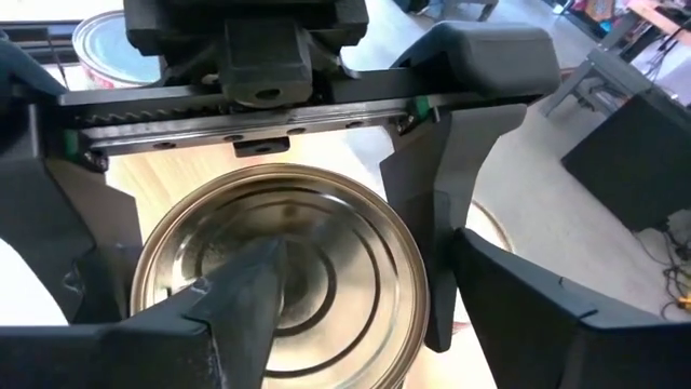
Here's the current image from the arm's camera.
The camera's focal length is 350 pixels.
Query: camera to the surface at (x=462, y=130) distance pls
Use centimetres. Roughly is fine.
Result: 10 cm.
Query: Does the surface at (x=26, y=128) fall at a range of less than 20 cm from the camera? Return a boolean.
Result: True
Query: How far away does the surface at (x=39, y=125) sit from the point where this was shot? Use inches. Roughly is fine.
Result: 3 in.
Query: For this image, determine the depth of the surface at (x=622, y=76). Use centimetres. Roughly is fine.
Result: 203 cm.
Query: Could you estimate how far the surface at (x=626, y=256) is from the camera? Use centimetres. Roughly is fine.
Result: 184 cm.
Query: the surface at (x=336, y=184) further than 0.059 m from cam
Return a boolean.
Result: True
